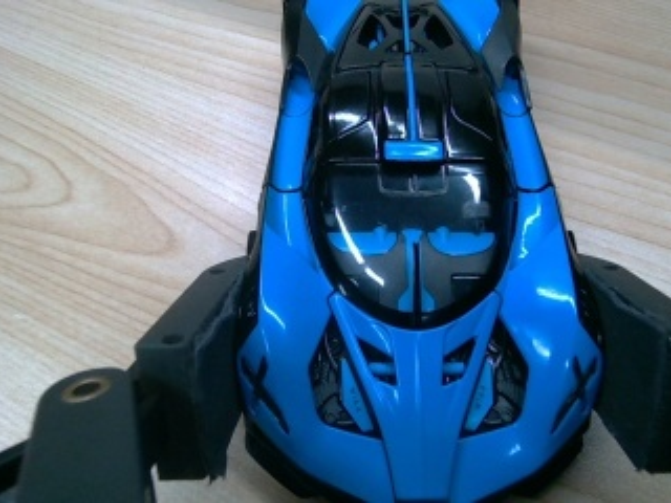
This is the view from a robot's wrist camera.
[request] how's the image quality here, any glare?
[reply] It's a bit soft and low-res, with bright reflections on the glossy surfaces, but still easy to make out.
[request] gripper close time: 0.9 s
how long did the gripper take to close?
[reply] The gripper close time was 0.9 s.
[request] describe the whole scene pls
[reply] A blue and black model car points its nose toward the camera, with a black gripper jaw on each side of its front end. It's on a pale wood-grain surface, and the car's rear is cut off at the top of the frame.
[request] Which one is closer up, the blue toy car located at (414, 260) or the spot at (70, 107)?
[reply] the blue toy car located at (414, 260)
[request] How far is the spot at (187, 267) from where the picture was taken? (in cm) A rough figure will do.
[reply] 12 centimetres
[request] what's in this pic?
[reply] A glossy blue and black toy sports car sits between the dark jaws of a gripper on a light wood-grain surface.
